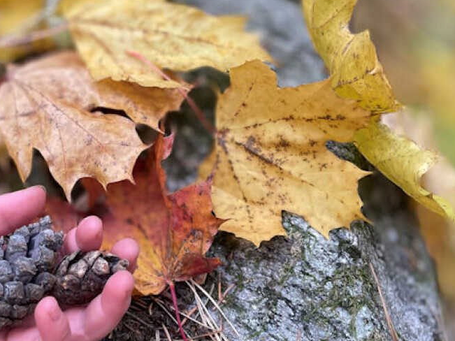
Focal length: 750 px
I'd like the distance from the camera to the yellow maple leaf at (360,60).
0.27 meters

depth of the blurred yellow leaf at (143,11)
0.34 meters

